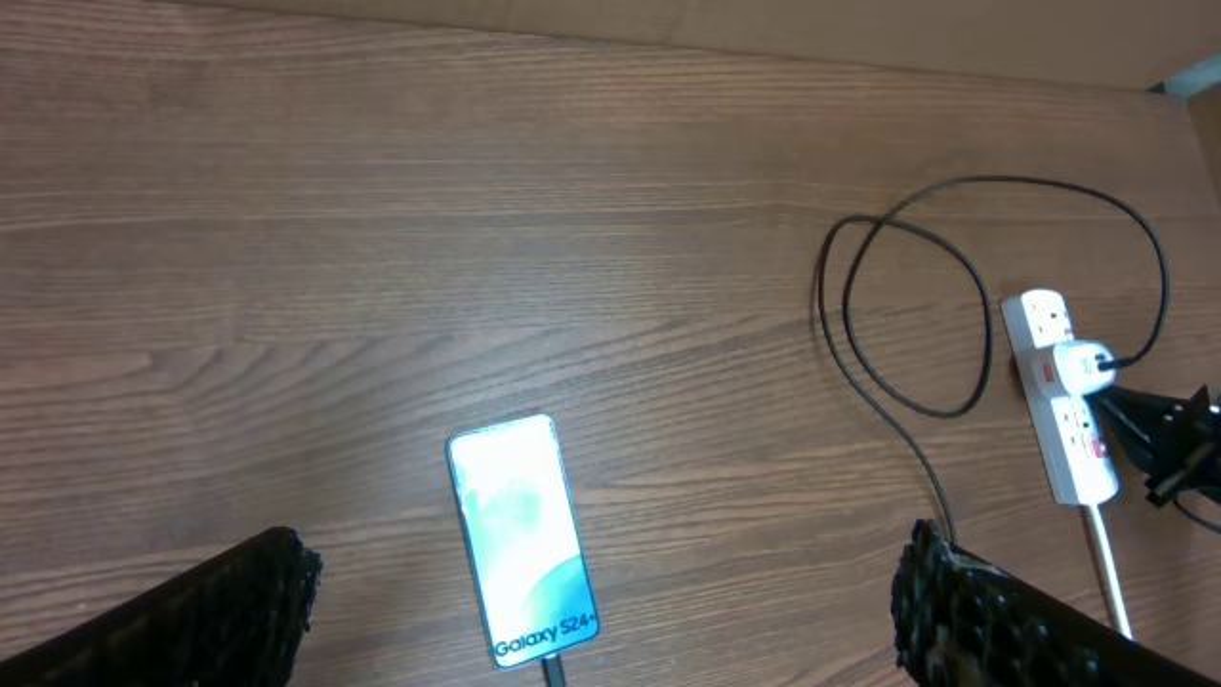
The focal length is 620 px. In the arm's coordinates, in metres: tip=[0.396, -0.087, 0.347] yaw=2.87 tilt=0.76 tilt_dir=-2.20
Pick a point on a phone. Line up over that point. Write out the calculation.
Phone: pixel (506, 464)
Spot straight below the gripper: (442, 513)
Offset right in the picture: about 0.041 m
Offset up in the picture: about 0.033 m
Picture right, in the arm's axes = (cos(yaw), sin(yaw)) = (cos(2.87), sin(2.87)) = (-0.963, 0.268)
Picture up, in the arm's axes = (-sin(yaw), cos(yaw)) = (-0.268, -0.963)
Move = offset right * picture right + offset up * picture up = 0.041 * (-0.963, 0.268) + 0.033 * (-0.268, -0.963) = (-0.048, -0.021) m
Goal = tip + move = (0.396, -0.087) + (-0.048, -0.021) = (0.348, -0.108) m
Length of the move = sqrt((-0.048)^2 + (-0.021)^2) = 0.052 m
Lined up before the move (within 0.02 m)? 0.052 >= 0.02, so no
